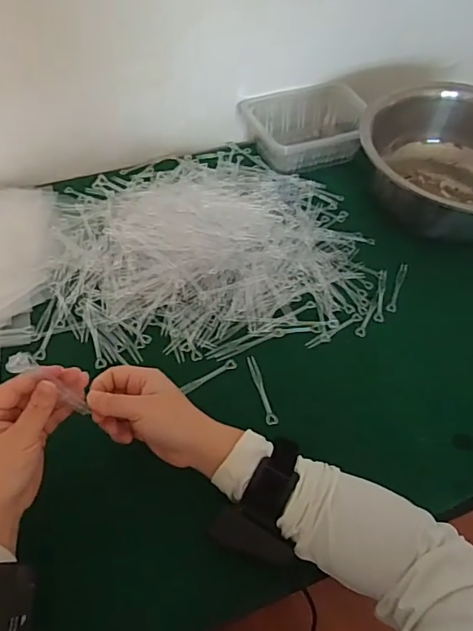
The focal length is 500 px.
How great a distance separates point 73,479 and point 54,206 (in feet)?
1.192

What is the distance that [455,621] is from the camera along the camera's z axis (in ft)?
1.026

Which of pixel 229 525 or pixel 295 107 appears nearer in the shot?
pixel 229 525

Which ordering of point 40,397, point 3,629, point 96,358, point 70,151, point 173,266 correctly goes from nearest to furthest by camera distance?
point 3,629
point 40,397
point 96,358
point 173,266
point 70,151

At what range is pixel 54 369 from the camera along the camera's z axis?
1.305ft

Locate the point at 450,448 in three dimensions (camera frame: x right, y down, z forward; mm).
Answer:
(210, 132, 482)

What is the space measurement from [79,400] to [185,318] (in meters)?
0.189

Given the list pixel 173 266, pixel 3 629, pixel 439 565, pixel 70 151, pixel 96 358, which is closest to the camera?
pixel 3 629

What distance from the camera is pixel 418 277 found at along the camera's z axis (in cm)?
65.4

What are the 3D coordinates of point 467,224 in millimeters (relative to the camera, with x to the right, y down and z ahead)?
(298, -113, 679)

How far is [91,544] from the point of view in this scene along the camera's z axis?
0.476m

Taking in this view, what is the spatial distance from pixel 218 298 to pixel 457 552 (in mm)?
356

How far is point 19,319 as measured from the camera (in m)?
0.560

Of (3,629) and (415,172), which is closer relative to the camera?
(3,629)

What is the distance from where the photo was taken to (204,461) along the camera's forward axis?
16.43 inches

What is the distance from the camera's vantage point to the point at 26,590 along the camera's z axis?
12.56 inches

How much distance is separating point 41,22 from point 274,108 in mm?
326

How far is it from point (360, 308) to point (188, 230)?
22.2cm

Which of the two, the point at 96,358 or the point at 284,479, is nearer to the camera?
the point at 284,479

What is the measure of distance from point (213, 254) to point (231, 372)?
5.69 inches

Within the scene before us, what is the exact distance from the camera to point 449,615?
0.317 metres

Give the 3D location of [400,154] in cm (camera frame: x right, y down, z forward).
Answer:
(23.3, -22.5, 76.1)

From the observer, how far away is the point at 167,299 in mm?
584
